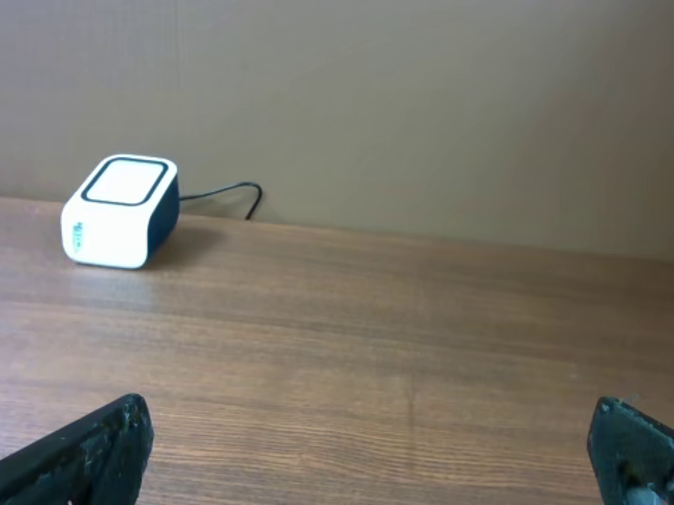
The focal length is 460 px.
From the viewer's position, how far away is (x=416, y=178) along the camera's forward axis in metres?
0.605

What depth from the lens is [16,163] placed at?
24.94 inches

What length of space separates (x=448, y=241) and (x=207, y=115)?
360mm

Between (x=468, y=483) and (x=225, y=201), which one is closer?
(x=468, y=483)

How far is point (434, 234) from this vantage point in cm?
63.8

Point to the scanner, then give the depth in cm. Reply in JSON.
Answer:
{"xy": [124, 211], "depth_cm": 48.3}

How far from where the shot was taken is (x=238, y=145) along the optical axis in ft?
1.975

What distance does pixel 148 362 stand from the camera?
374 mm

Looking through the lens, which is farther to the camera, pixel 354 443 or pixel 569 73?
pixel 569 73

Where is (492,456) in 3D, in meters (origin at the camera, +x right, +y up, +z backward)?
(0.109, -0.143, -0.311)

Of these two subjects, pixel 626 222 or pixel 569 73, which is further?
pixel 626 222

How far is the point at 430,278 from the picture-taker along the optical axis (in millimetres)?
534

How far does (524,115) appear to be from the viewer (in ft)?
1.834

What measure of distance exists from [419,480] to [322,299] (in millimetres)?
220

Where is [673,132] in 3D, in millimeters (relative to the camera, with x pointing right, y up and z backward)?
(435, 156, -553)

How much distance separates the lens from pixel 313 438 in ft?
1.037

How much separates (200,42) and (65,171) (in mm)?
259

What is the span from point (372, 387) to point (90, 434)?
1.001 ft
